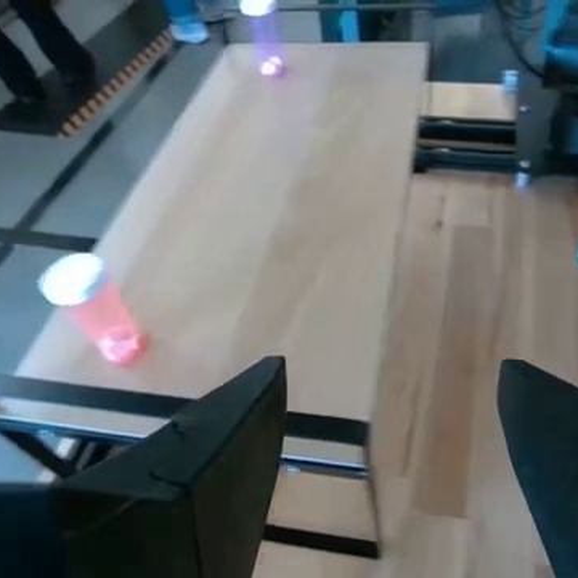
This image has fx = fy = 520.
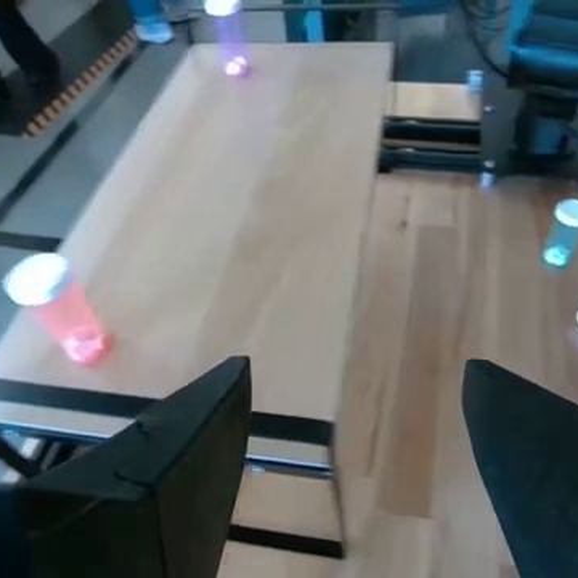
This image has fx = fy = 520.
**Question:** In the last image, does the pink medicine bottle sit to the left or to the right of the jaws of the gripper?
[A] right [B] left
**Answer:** B

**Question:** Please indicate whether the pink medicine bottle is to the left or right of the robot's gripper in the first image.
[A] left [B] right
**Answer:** A

